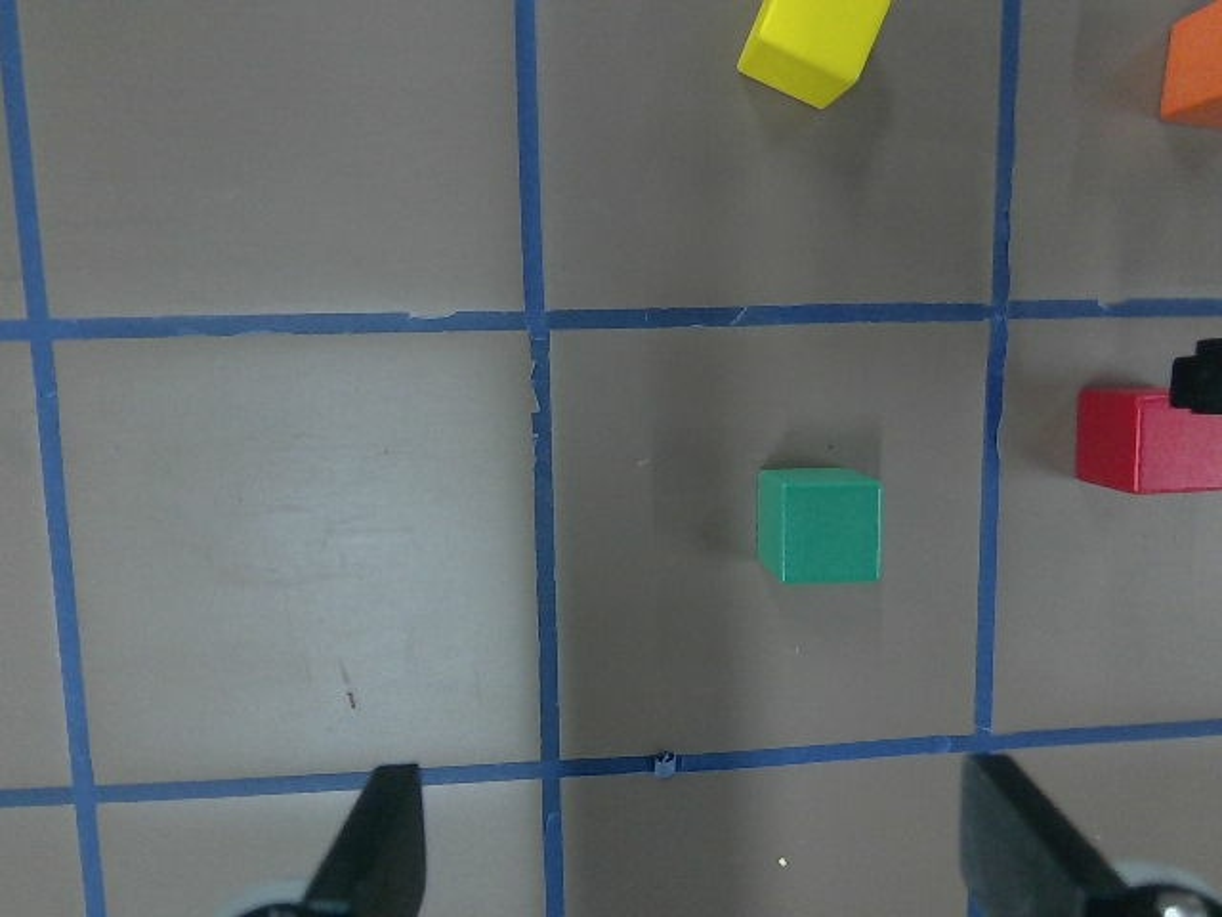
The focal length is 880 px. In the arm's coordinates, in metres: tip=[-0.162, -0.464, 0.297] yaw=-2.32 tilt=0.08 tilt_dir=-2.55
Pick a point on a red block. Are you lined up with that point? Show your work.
Red block: at (1138, 444)
Where the gripper would land: (594, 500)
Offset right in the picture: about 0.263 m
Offset up in the picture: about 0.030 m
Picture right, in the arm's axes = (cos(yaw), sin(yaw)) = (cos(-2.32), sin(-2.32)) = (-0.681, -0.732)
Picture up, in the arm's axes = (-sin(yaw), cos(yaw)) = (0.732, -0.681)
Move = offset right * picture right + offset up * picture up = 0.263 * (-0.681, -0.732) + 0.030 * (0.732, -0.681) = (-0.157, -0.213) m
Goal = tip + move = (-0.162, -0.464) + (-0.157, -0.213) = (-0.319, -0.677) m
Length of the move = sqrt((-0.157)^2 + (-0.213)^2) = 0.265 m
Lined up (within 0.02 m)? 0.265 >= 0.02, so no
